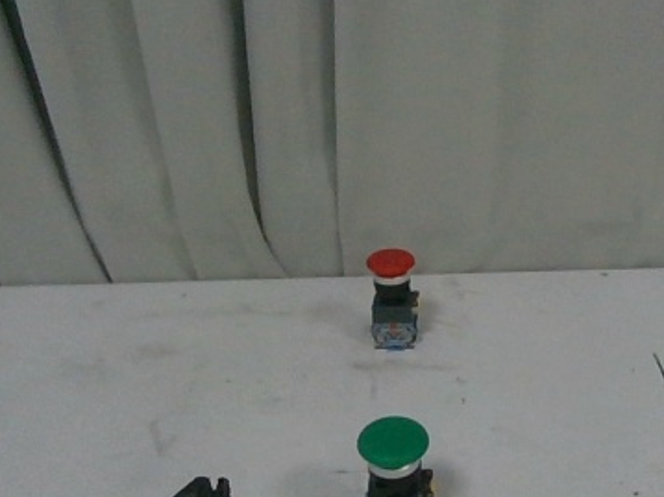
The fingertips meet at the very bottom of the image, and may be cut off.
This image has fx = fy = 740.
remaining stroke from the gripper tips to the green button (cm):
22.5
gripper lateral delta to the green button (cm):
left: 3.1
